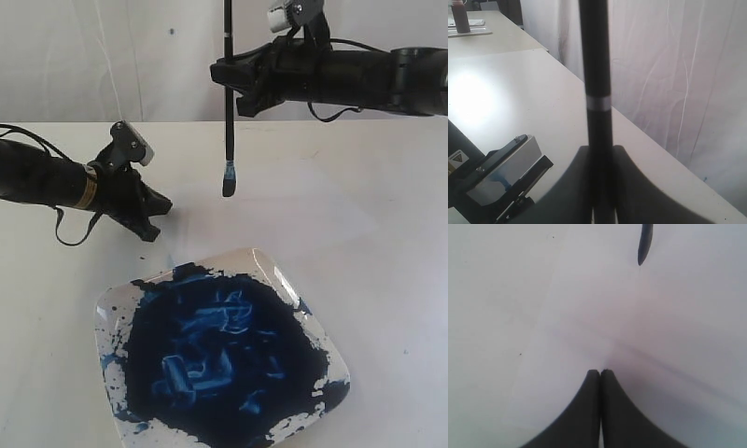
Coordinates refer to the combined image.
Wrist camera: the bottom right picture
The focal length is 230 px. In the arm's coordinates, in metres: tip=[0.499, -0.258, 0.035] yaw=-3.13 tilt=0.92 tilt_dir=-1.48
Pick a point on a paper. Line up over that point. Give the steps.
Paper: at (583, 308)
Spot straight below the gripper: (602, 393)
Offset right in the image ~ -0.011 m
Offset up in the image ~ 0.059 m
Image right, in the arm's axes = (cos(yaw), sin(yaw)) = (cos(-3.13), sin(-3.13)) = (-1.000, -0.012)
Image up, in the arm's axes = (-sin(yaw), cos(yaw)) = (0.012, -1.000)
Move = offset right * image right + offset up * image up = -0.011 * (-1.000, -0.012) + 0.059 * (0.012, -1.000) = (0.012, -0.059) m
New position = tip + move = (0.499, -0.258) + (0.012, -0.059) = (0.511, -0.317) m
Distance to move = sqrt(0.012**2 + (-0.059)**2) = 0.060 m
Lined up before moving (within 0.02 m)? 0.060 >= 0.02, so no
